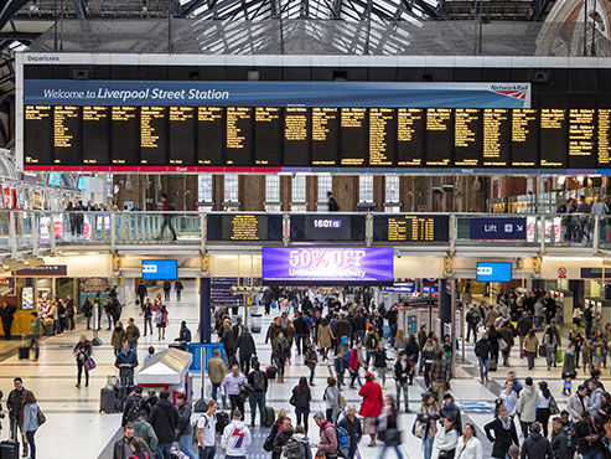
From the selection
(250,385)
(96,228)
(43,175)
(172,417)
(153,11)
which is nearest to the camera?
(172,417)

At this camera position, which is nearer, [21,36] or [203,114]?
[203,114]

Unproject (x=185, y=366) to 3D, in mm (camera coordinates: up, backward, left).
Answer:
(-2399, -14642, 2106)

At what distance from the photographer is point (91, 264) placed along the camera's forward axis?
2130cm

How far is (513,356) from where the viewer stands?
26324 mm

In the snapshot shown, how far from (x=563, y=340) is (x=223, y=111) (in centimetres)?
1564

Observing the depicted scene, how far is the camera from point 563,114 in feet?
72.7

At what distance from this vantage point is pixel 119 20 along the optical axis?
2284 centimetres

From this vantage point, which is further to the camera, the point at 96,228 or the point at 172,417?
the point at 96,228

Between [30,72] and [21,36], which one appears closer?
[30,72]

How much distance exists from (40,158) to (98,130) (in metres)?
1.69

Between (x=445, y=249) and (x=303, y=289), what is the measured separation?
2194cm

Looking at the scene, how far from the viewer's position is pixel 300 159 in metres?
22.0

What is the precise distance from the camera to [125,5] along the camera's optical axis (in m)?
33.9

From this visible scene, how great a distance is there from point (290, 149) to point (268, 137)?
67 cm

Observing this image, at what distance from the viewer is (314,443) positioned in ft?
49.6

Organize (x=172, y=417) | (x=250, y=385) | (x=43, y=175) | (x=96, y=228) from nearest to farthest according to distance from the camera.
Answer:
(x=172, y=417), (x=250, y=385), (x=96, y=228), (x=43, y=175)

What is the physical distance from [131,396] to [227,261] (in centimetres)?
813

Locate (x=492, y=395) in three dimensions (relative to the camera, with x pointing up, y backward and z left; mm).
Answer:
(-3941, -19988, -4457)

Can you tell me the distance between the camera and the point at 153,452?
11836 millimetres

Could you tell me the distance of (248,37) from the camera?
74.8 ft

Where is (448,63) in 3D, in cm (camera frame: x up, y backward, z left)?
(438, -2218, -377)

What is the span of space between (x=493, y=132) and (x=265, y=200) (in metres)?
39.3
